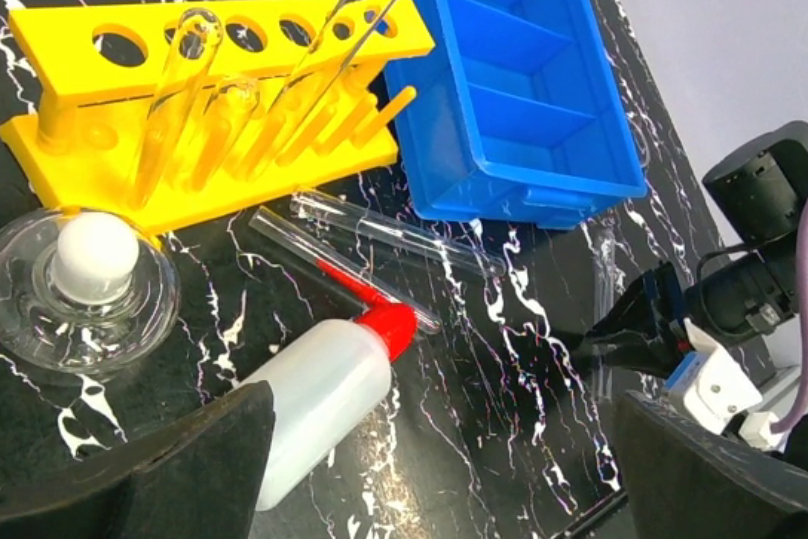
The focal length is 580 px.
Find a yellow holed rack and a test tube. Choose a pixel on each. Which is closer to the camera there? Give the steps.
Yellow holed rack: pixel (75, 149), depth ≈ 29.9 cm
Test tube: pixel (269, 223), depth ≈ 36.5 cm
Depths: 29.9 < 36.5
Closer to the camera: yellow holed rack
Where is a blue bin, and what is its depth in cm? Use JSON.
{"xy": [514, 132], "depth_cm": 52.3}
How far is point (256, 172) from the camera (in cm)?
35.6
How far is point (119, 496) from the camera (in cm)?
7.8
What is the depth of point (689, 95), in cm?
80.9
